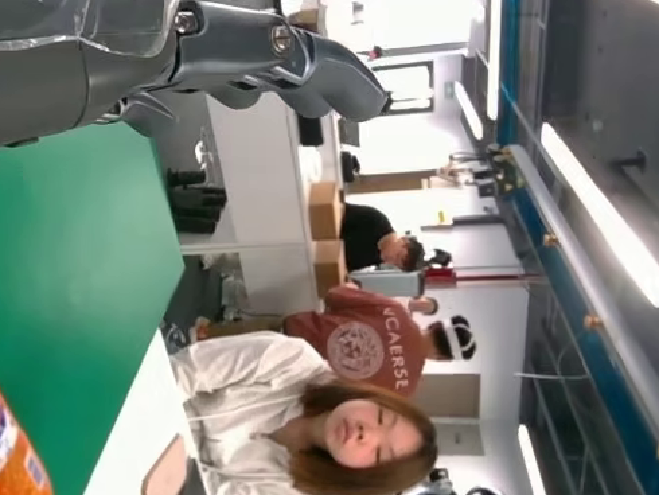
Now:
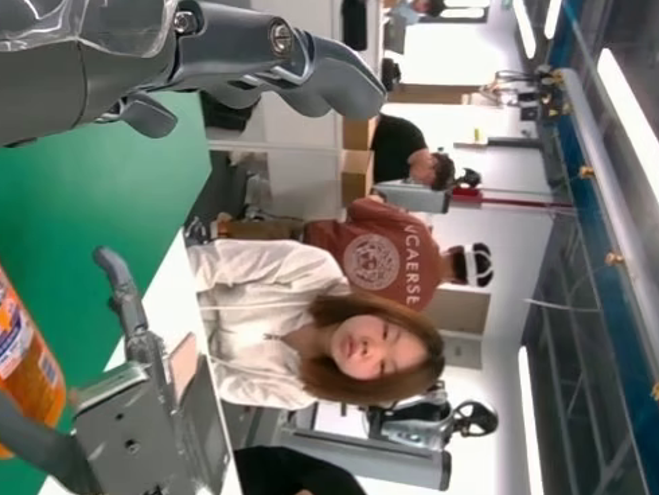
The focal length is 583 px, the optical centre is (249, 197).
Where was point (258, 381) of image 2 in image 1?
[253, 483]
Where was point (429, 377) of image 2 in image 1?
[427, 464]
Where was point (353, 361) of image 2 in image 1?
[348, 447]
